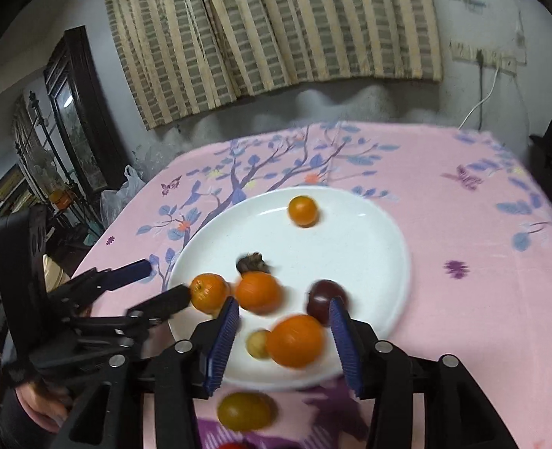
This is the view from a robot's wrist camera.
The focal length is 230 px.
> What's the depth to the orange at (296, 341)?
5.9 in
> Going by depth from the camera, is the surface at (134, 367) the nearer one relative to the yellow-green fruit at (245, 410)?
Yes
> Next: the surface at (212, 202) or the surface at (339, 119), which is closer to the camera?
The surface at (212, 202)
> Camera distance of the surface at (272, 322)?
8.2 in
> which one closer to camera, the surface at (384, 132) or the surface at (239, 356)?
The surface at (239, 356)
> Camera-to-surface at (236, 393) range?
5.6 in
